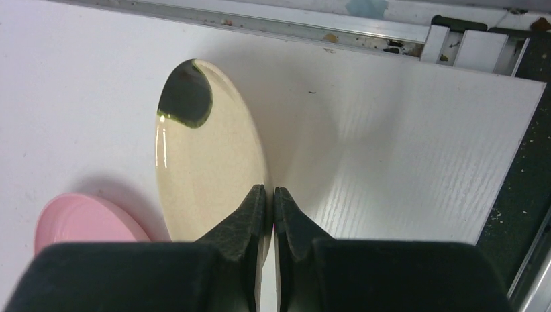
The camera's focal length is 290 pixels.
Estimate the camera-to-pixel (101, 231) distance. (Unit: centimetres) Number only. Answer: 30
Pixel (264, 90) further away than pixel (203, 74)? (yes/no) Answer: yes
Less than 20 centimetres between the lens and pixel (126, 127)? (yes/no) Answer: no
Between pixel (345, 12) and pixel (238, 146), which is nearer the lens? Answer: pixel (238, 146)
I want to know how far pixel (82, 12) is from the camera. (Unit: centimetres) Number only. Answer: 28
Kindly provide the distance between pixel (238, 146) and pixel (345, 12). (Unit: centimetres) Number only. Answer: 13
